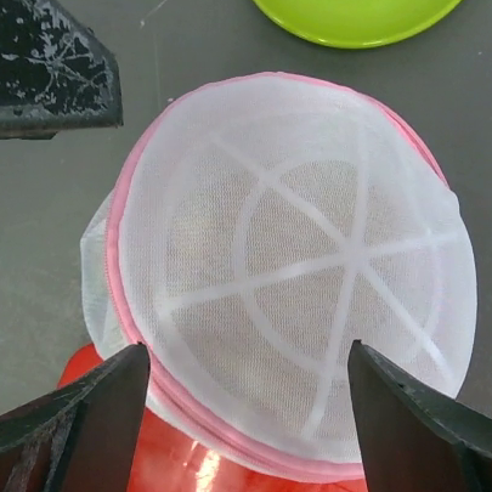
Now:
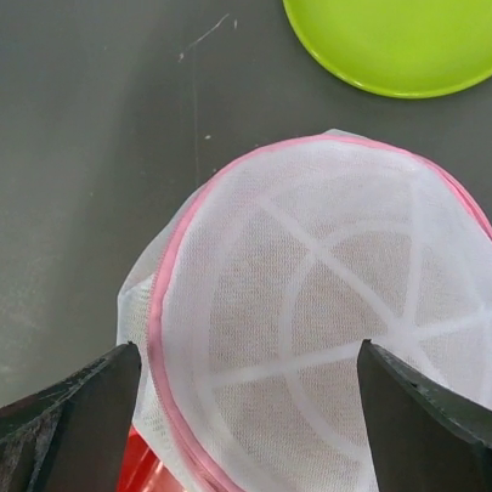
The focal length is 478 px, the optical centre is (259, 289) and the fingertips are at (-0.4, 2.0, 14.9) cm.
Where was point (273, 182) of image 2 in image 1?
[222, 117]
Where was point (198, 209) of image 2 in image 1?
[149, 142]
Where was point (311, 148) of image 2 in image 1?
[256, 85]
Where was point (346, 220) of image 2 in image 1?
[294, 151]
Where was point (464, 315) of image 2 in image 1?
[411, 237]
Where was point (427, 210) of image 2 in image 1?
[370, 142]
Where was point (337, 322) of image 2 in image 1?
[288, 243]
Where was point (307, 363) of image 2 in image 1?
[262, 282]
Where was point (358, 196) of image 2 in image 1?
[305, 129]
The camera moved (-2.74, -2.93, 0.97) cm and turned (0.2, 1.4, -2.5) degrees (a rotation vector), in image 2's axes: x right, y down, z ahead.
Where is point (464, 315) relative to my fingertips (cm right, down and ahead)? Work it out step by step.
In image 1: (411, 237)
Lens distortion: small
Without the rotation = (411, 237) rotated by (-0.2, -1.4, 2.5) degrees = (400, 245)
Shift in y = 245 - 315 = -70 px
Pixels from centre = 245 - 289 = -44 px
Depth = (focal length × move down - pixels from centre × move ahead) / shift = (478 × (-2.93) - (-44) × 0.97) / (-70) = (-1400.54 - (-42.68)) / (-70) = -1357.86 / (-70) = 19.4 cm
Right of the camera = (x - centre x) × depth / focal length = (464 - 259) × 19.4 / 478 = 8.3 cm
Down from the camera = (y - centre y) × depth / focal length = (315 - 289) × 19.4 / 478 = 1.1 cm
Offset = (right, down, depth) - fingertips = (8.3, 1.1, 19.4) - (-0.4, 2.0, 14.9) = (8.7, -0.9, 4.5) cm
Between the fingers? no
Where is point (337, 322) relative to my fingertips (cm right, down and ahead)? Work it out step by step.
In image 1: (288, 243)
Lens distortion: small
Without the rotation = (288, 243) rotated by (-0.2, -1.4, 2.5) degrees = (278, 246)
Shift in y = 246 - 322 = -76 px
Pixels from centre = 246 - 289 = -43 px
Depth = (focal length × move down - pixels from centre × move ahead) / shift = (478 × (-2.93) - (-43) × 0.97) / (-76) = (-1400.54 - (-41.71)) / (-76) = -1358.83 / (-76) = 17.9 cm
Right of the camera = (x - centre x) × depth / focal length = (337 - 259) × 17.9 / 478 = 2.9 cm
Down from the camera = (y - centre y) × depth / focal length = (322 - 289) × 17.9 / 478 = 1.2 cm
Offset = (right, down, depth) - fingertips = (2.9, 1.2, 17.9) - (-0.4, 2.0, 14.9) = (3.3, -0.8, 3.0) cm
Between the fingers? no
